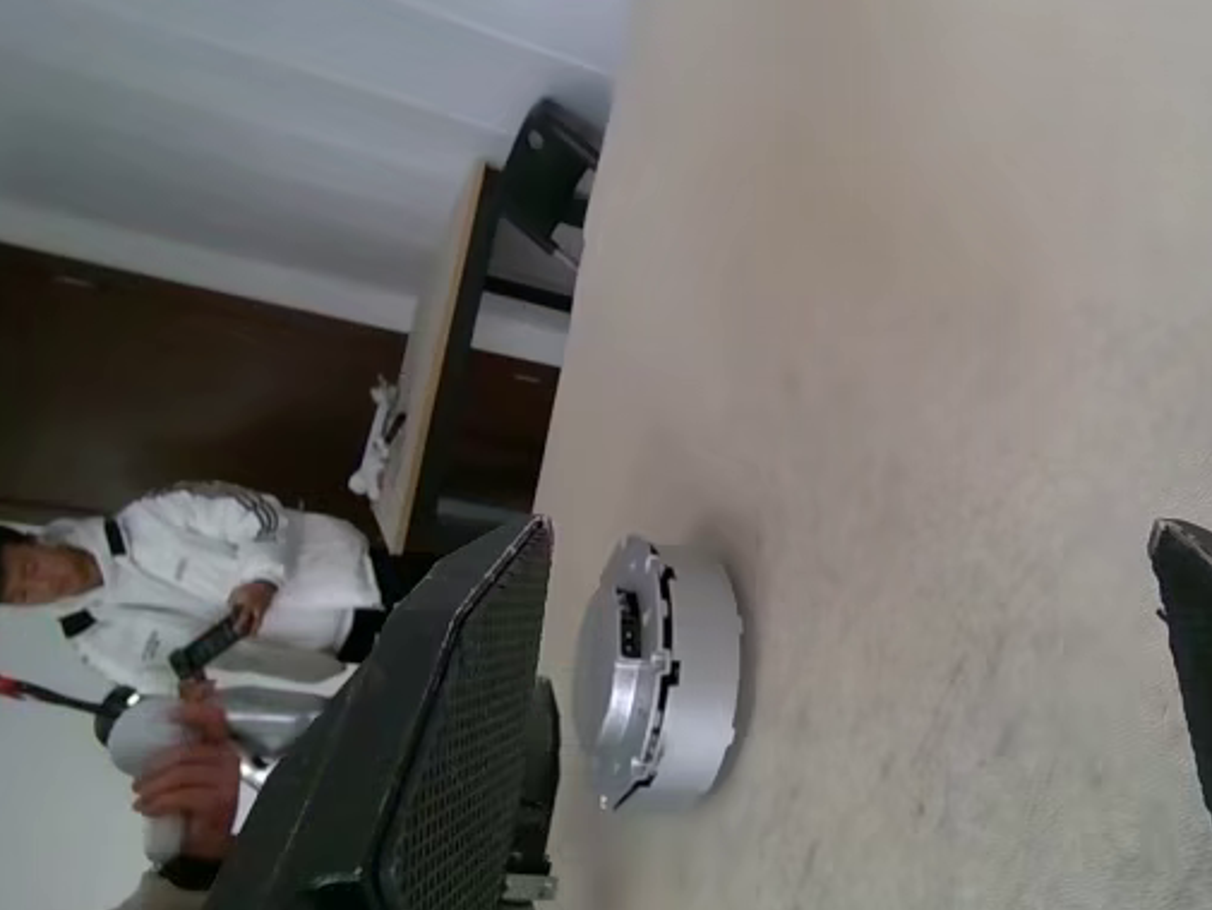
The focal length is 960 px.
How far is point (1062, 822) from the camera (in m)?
0.183
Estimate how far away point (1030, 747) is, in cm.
19.5
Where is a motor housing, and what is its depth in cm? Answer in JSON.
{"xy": [654, 666], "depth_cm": 31.9}
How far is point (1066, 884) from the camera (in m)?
0.179
